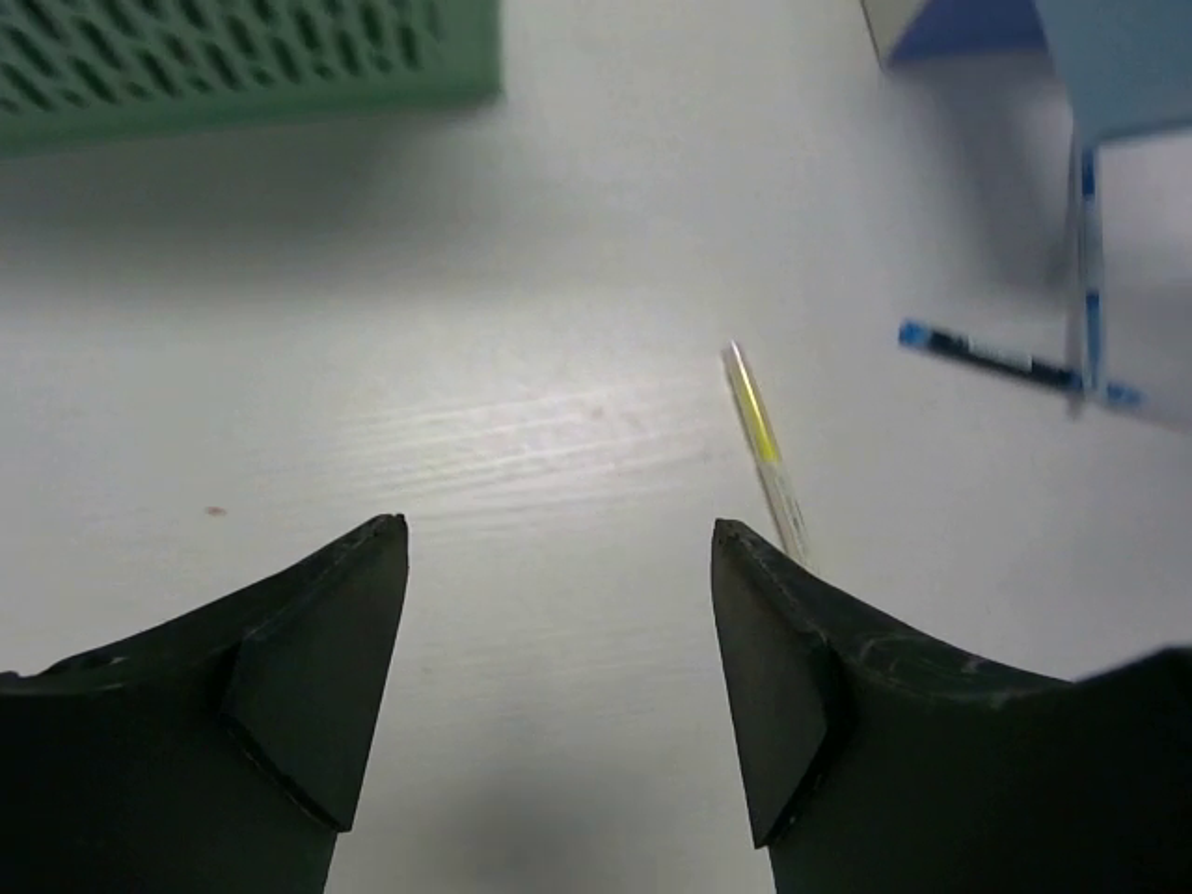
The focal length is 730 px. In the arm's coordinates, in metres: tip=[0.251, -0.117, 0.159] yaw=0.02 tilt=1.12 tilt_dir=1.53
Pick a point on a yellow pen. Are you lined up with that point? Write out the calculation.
Yellow pen: at (785, 507)
Spot straight below the gripper: (524, 579)
Offset right in the picture ≈ 0.108 m
Offset up in the picture ≈ 0.030 m
Picture right, in the arm's axes = (cos(yaw), sin(yaw)) = (cos(0.02), sin(0.02)) = (1.000, 0.020)
Picture up, in the arm's axes = (-sin(yaw), cos(yaw)) = (-0.020, 1.000)
Move = offset right × picture right + offset up × picture up = 0.108 × (1.000, 0.020) + 0.030 × (-0.020, 1.000) = (0.107, 0.032) m
Target = tip + move = (0.251, -0.117) + (0.107, 0.032) = (0.358, -0.085) m
Length of the move = √(0.107² + 0.032²) = 0.112 m
Lined up (within 0.02 m)? 0.112 ≥ 0.02, so no
